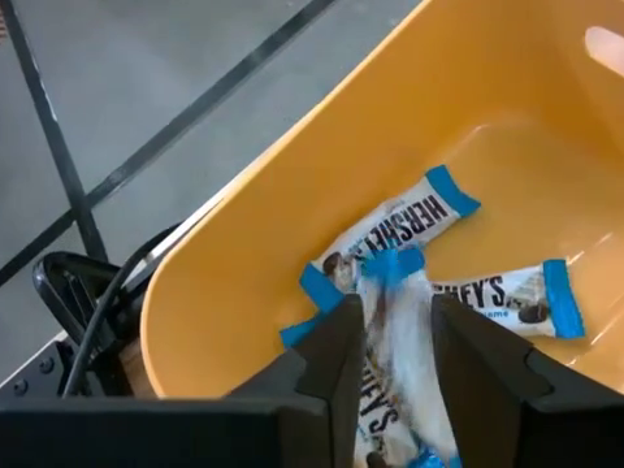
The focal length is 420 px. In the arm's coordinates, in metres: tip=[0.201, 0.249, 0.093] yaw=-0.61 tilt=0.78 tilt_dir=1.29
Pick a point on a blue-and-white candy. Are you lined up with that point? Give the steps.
Blue-and-white candy: pixel (388, 351)
Going straight down, the gripper lands at: (444, 349)
Error right in the image ≈ -0.022 m
Error up in the image ≈ -0.002 m
Image right, in the arm's axes = (cos(yaw), sin(yaw)) = (cos(-0.61), sin(-0.61)) = (0.820, -0.573)
Image up, in the arm's axes = (-sin(yaw), cos(yaw)) = (0.573, 0.820)
Move = error right · image right + error up · image up = -0.022 · (0.820, -0.573) + (-0.002) · (0.573, 0.820) = (-0.019, 0.011) m
Goal = tip + move = (0.201, 0.249) + (-0.019, 0.011) = (0.182, 0.260) m
Distance to move = √((-0.019)² + 0.011²) = 0.022 m
Lined up (within 0.02 m)? 0.022 ≥ 0.02, so no
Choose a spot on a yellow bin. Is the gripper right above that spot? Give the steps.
Yellow bin: pixel (329, 169)
Going straight down, the gripper lands at: (444, 349)
Error right in the image ≈ -0.037 m
Error up in the image ≈ 0.070 m
Image right, in the arm's axes = (cos(yaw), sin(yaw)) = (cos(-0.61), sin(-0.61)) = (0.820, -0.573)
Image up, in the arm's axes = (-sin(yaw), cos(yaw)) = (0.573, 0.820)
Move = error right · image right + error up · image up = -0.037 · (0.820, -0.573) + 0.070 · (0.573, 0.820) = (0.010, 0.079) m
Goal = tip + move = (0.201, 0.249) + (0.010, 0.079) = (0.211, 0.328) m
Distance to move = √(0.010² + 0.079²) = 0.080 m
Lined up (within 0.02 m)? 0.080 ≥ 0.02, so no
